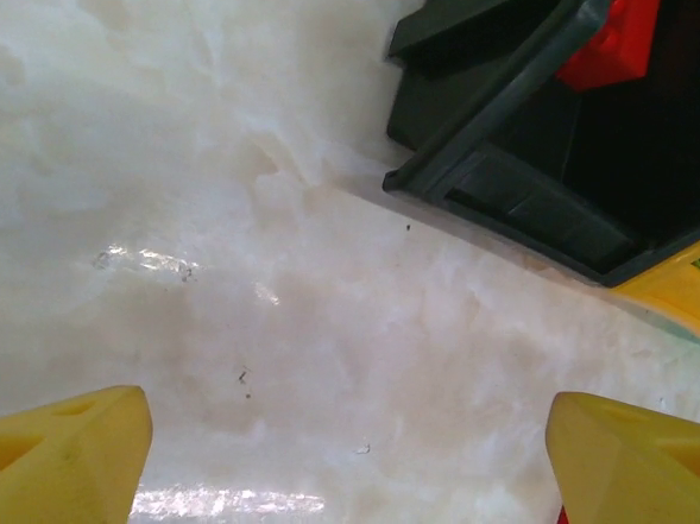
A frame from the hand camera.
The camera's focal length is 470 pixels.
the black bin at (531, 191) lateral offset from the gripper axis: 5.7 centimetres right
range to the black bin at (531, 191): 14.6 centimetres
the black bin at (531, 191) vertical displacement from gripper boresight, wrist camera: 2.2 centimetres up
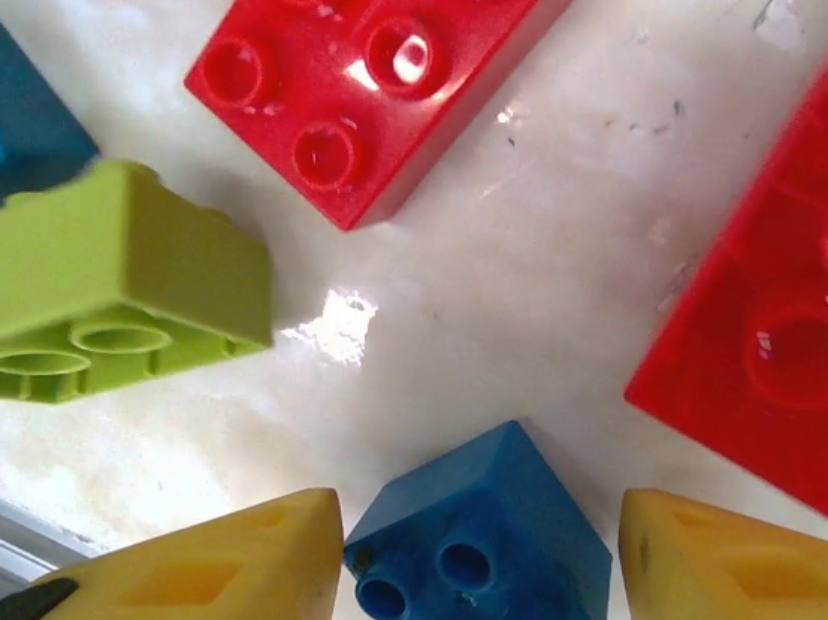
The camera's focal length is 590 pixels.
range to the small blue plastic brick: 8.6 centimetres
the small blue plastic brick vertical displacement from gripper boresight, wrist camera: 0.6 centimetres up
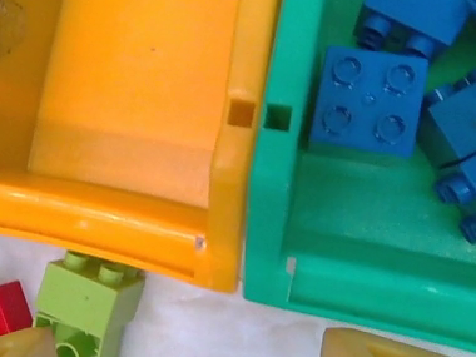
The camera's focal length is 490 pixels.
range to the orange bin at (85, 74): 22.4 centimetres
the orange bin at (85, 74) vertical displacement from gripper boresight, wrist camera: 1.3 centimetres up
